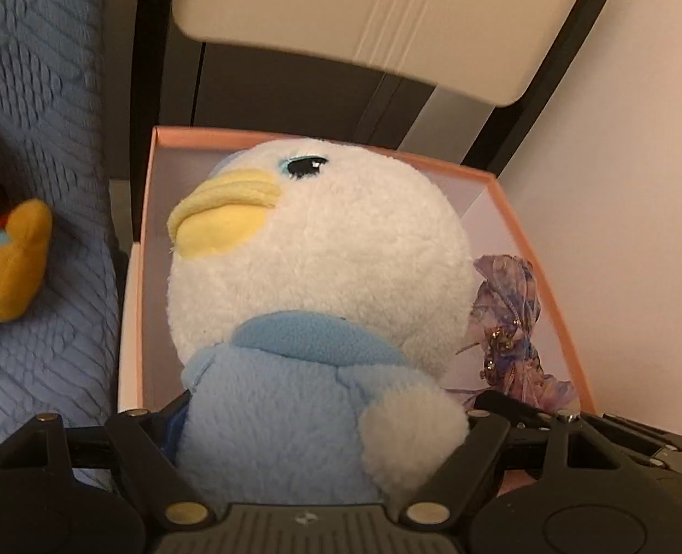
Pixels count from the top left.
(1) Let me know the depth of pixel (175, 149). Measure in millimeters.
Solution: 263 mm
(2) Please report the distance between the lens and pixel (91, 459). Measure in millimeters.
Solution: 77 mm
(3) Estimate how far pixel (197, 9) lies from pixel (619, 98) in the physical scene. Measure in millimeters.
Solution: 408 mm
